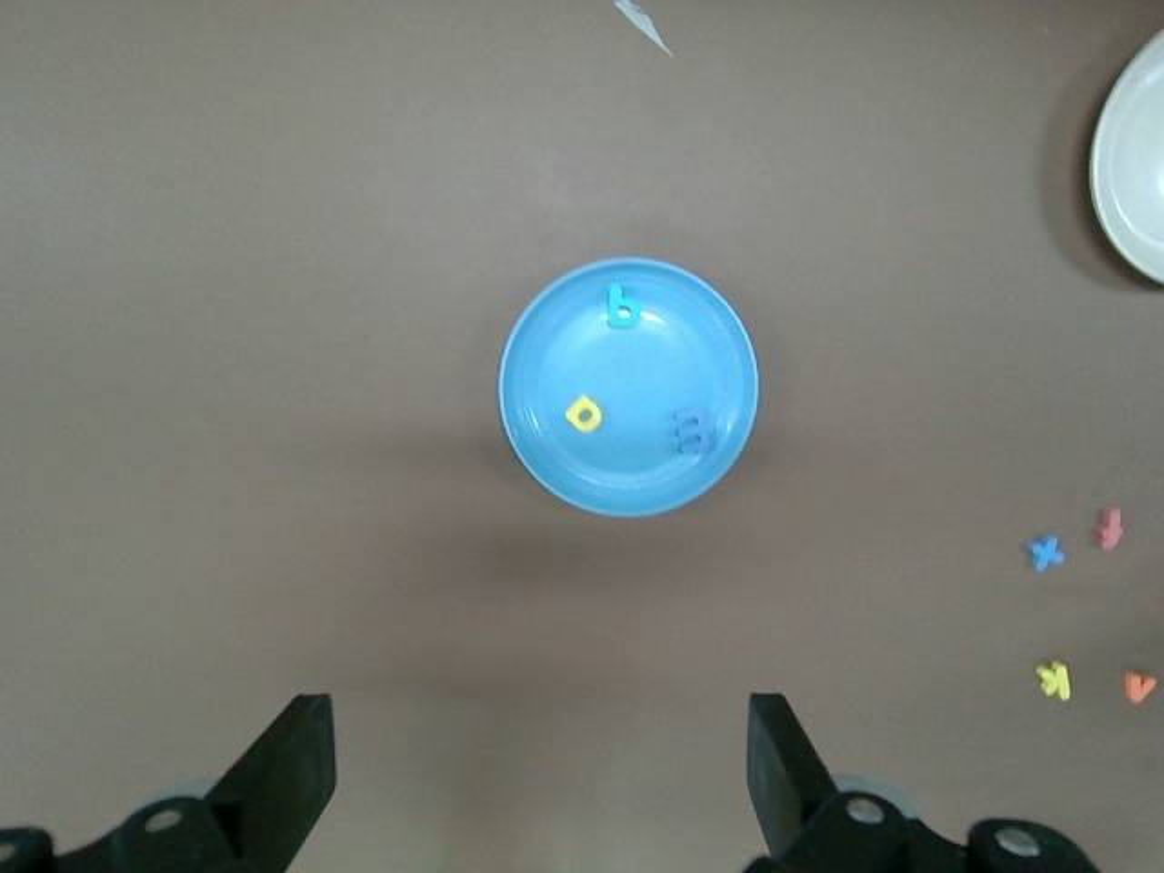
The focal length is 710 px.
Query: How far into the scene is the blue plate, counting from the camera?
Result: 0.553 metres
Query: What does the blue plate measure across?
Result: 0.196 metres
